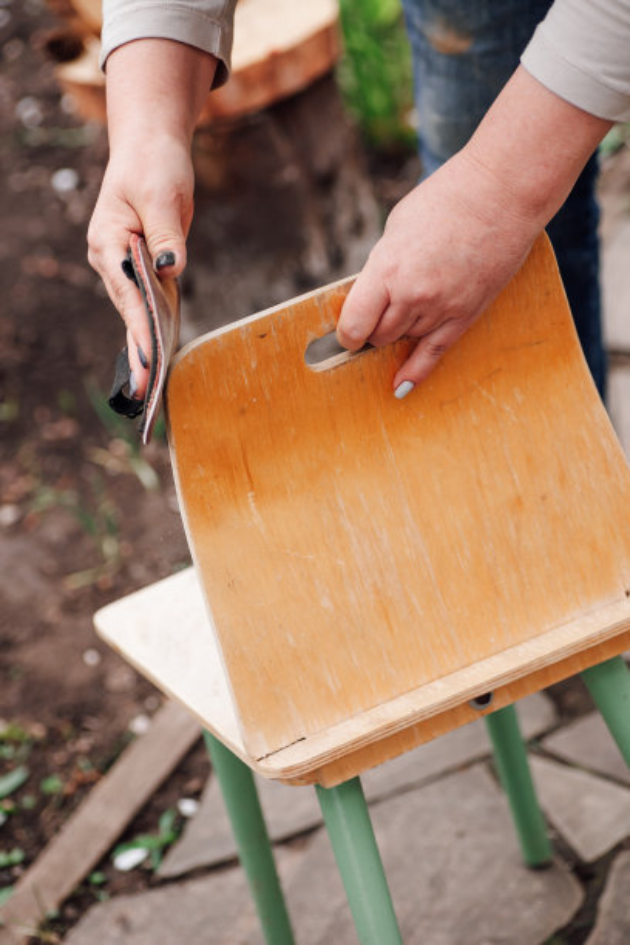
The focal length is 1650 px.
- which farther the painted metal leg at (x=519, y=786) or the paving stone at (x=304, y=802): The paving stone
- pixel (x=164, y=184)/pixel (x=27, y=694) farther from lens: Pixel (x=27, y=694)
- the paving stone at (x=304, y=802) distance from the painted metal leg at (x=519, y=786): 0.9 ft
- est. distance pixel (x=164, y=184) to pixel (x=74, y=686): 2.7 ft
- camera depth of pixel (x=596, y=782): 4.7 ft
